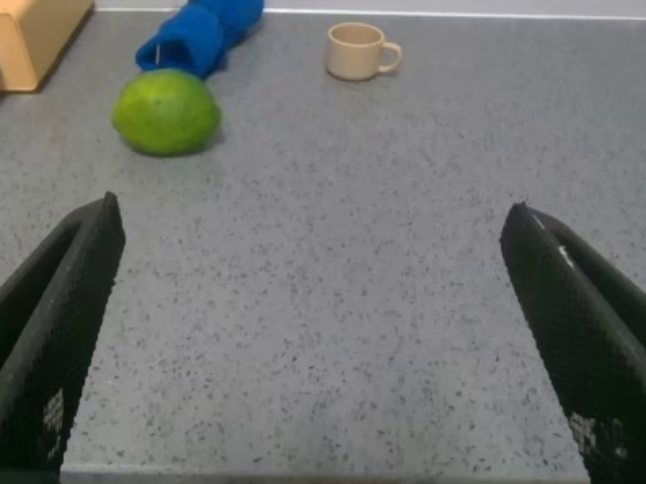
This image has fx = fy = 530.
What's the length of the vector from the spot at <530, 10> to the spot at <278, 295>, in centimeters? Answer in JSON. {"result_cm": 53.8}
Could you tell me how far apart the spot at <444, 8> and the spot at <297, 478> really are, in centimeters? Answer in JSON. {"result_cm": 58.8}
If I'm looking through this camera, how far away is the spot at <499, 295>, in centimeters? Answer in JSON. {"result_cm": 34.1}
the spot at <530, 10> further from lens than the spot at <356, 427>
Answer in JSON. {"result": true}
